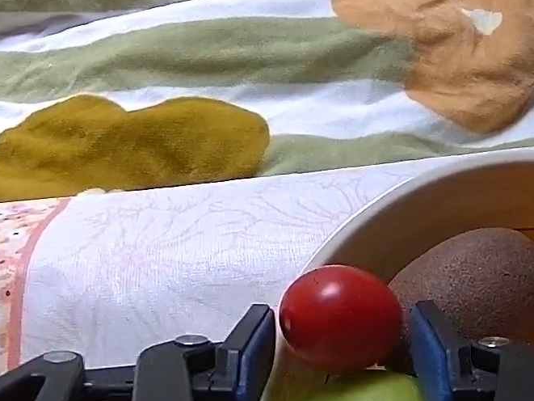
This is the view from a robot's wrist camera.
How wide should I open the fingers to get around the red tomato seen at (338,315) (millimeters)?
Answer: My estimate is 28 mm.
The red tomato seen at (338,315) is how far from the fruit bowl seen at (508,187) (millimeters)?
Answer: ~97 mm
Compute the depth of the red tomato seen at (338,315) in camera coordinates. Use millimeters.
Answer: Maybe 140 mm.
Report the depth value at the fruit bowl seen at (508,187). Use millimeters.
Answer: Depth: 210 mm.
